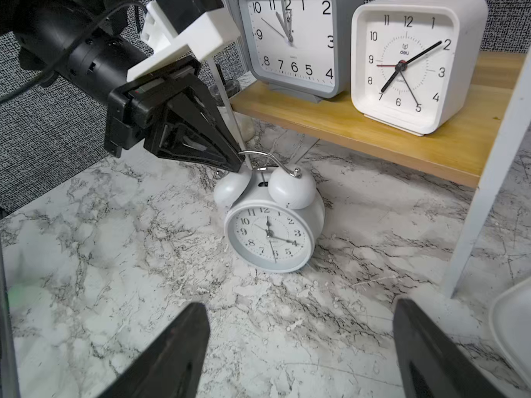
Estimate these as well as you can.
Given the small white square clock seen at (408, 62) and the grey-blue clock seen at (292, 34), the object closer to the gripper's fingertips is the small white square clock.
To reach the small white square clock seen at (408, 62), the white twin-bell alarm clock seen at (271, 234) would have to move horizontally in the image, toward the right.
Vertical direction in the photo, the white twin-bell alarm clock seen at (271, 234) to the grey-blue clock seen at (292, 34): up.
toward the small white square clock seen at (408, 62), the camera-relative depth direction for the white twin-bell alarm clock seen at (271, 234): closer
